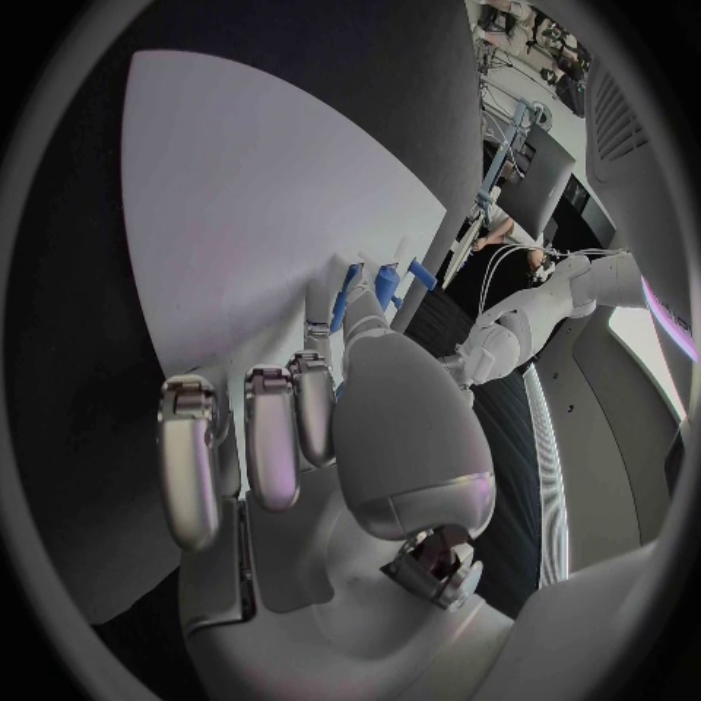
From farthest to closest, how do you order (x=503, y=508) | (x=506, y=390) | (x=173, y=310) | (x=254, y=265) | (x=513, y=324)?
(x=506, y=390)
(x=503, y=508)
(x=513, y=324)
(x=254, y=265)
(x=173, y=310)

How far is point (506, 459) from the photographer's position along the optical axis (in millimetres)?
1166

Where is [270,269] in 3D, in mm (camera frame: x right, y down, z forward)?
(-38, -33, 94)

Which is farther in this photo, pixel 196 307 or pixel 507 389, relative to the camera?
pixel 507 389

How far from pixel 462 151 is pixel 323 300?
29.5 cm

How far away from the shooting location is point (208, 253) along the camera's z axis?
0.202 feet

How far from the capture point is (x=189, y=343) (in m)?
0.073

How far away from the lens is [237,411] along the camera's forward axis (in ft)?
0.431

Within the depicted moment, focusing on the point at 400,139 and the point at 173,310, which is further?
the point at 400,139

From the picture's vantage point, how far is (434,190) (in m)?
0.210

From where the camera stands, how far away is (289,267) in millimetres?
104

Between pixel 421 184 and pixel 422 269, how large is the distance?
10.0 cm

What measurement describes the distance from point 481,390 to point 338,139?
194.7cm

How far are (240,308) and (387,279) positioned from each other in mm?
113

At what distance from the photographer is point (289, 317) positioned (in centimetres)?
12.9

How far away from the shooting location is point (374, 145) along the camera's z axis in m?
0.096

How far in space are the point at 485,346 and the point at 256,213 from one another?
0.421 metres

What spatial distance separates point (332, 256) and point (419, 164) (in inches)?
4.80

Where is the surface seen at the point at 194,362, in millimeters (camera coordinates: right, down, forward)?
(-74, 5, 81)

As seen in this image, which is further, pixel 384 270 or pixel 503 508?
pixel 503 508

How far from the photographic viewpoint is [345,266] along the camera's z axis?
0.129 meters

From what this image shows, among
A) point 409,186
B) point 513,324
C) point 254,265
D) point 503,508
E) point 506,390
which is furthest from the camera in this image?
point 506,390

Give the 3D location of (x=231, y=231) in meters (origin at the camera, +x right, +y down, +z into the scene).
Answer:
(-0.045, -0.038, 0.065)
